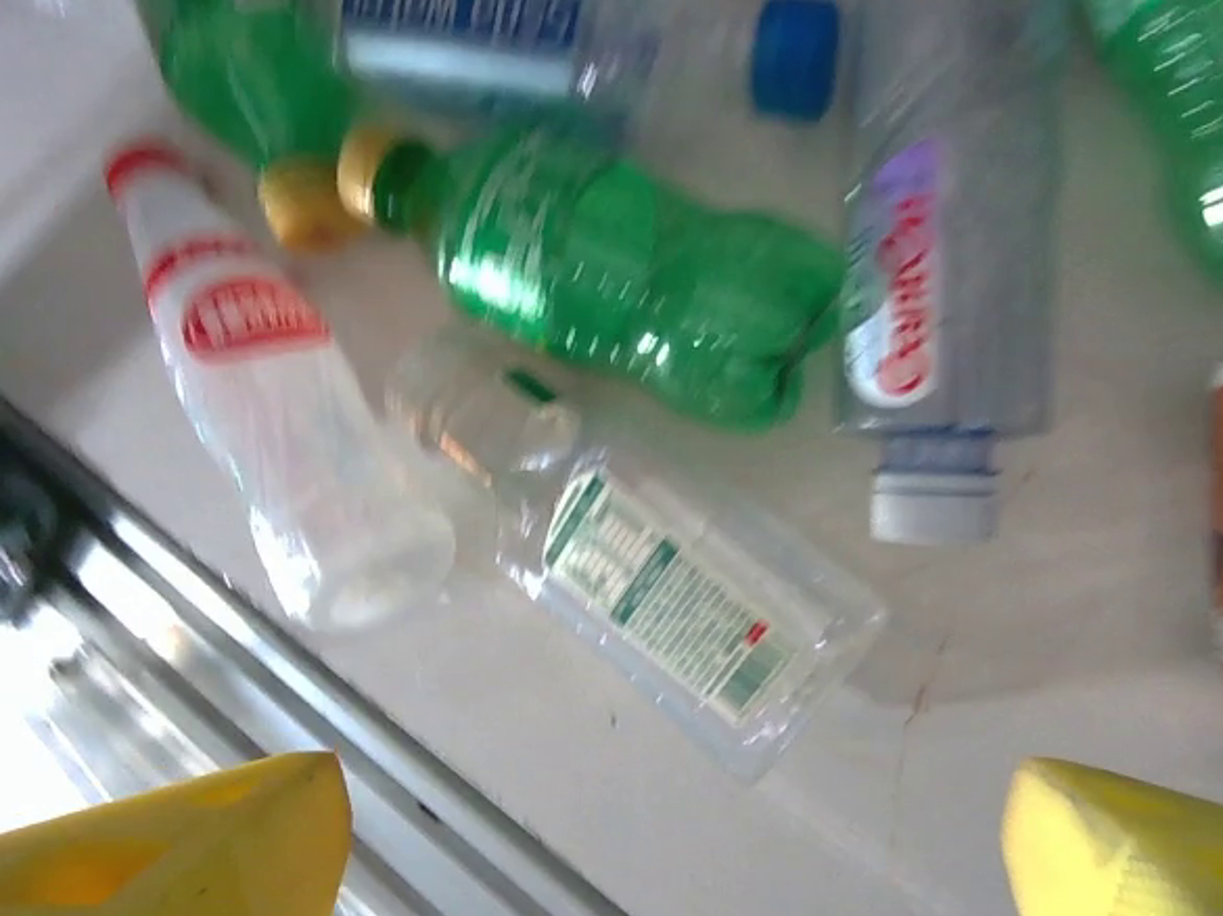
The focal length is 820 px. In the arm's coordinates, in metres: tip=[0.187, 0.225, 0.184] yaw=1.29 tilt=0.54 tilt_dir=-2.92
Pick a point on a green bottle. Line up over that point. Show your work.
Green bottle: at (630, 275)
Spot straight below the gripper: (802, 640)
Offset right in the image ≈ -0.046 m
Offset up in the image ≈ 0.094 m
Image right, in the arm's axes = (cos(yaw), sin(yaw)) = (cos(1.29), sin(1.29)) = (0.277, 0.961)
Image up, in the arm's axes = (-sin(yaw), cos(yaw)) = (-0.961, 0.277)
Move = offset right × image right + offset up × image up = -0.046 × (0.277, 0.961) + 0.094 × (-0.961, 0.277) = (-0.103, -0.018) m
New position = tip + move = (0.187, 0.225) + (-0.103, -0.018) = (0.084, 0.207) m
Distance to move = √((-0.103)² + (-0.018)²) = 0.105 m
Already lined up (within 0.02 m)? 0.105 ≥ 0.02, so no
